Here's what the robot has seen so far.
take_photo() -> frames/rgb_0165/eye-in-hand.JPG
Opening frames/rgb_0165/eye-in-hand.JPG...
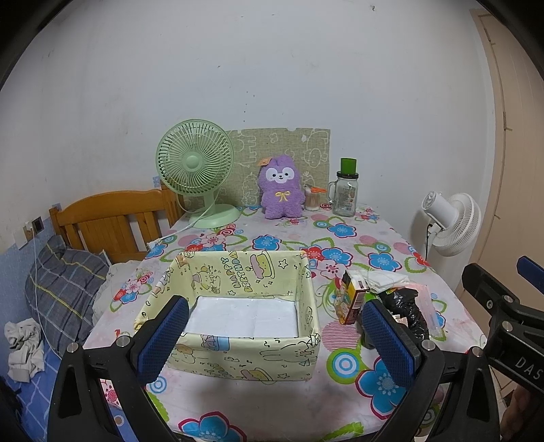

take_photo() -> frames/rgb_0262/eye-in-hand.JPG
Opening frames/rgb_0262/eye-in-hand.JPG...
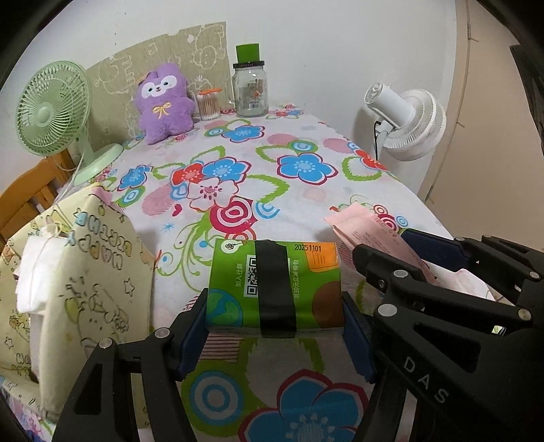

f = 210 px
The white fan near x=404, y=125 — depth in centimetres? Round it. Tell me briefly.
Roughly 50 cm from the viewpoint.

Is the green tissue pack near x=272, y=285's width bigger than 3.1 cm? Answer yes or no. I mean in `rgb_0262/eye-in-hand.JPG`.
Yes.

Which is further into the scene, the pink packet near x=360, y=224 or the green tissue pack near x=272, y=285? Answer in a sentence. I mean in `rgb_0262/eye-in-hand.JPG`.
The pink packet, it's more distant.

